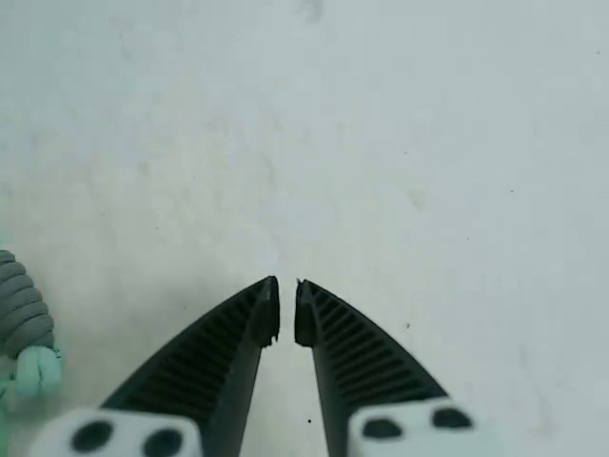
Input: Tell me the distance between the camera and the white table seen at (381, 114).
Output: 22.4 cm
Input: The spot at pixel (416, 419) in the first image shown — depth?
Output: 7.6 cm
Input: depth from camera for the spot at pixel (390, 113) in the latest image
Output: 22.5 cm
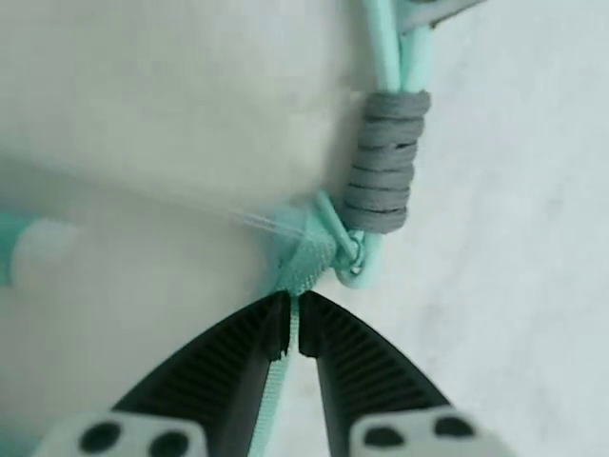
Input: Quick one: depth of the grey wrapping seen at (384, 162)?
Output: 12.7 cm
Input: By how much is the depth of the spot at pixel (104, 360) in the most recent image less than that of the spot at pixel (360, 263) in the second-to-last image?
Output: 3.3 cm
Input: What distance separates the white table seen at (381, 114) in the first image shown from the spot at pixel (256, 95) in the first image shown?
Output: 6.6 cm
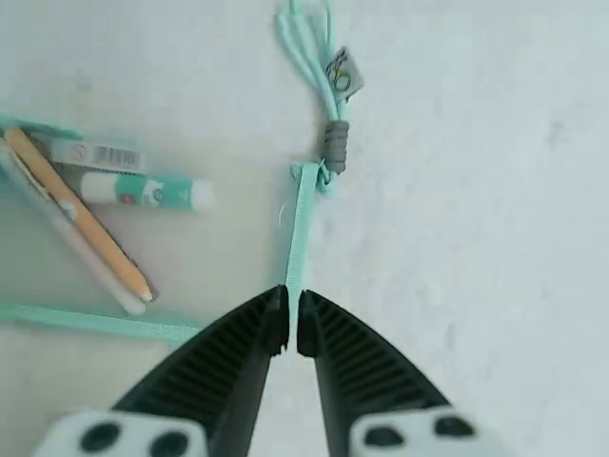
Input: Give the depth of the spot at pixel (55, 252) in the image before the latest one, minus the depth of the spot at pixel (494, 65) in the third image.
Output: -17.0 cm
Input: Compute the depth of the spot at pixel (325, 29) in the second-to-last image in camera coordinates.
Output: 12.5 cm
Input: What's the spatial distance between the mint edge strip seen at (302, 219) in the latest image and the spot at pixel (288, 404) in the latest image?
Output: 12.8 cm
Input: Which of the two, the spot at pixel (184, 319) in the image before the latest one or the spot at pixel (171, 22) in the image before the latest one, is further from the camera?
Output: the spot at pixel (184, 319) in the image before the latest one
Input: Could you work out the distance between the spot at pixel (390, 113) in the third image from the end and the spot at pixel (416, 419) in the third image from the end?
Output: 17.7 cm
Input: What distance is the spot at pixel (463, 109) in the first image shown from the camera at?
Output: 23.0 cm
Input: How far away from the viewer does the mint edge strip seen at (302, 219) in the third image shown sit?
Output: 30.2 cm
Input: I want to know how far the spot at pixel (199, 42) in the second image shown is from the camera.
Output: 12.6 cm
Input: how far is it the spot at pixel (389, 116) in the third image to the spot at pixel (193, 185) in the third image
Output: 14.8 cm
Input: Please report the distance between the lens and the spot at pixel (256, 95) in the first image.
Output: 22.4 cm
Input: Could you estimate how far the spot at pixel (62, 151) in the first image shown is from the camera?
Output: 20.8 cm
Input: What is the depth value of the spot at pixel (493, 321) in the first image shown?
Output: 19.1 cm
